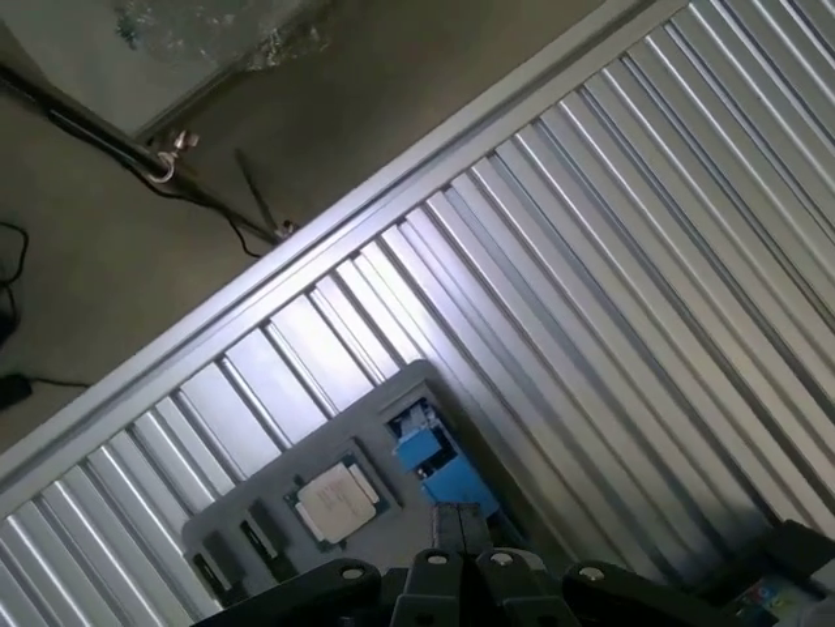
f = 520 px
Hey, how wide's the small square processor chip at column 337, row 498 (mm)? 49 mm
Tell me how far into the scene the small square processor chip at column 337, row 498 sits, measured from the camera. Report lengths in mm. 330 mm
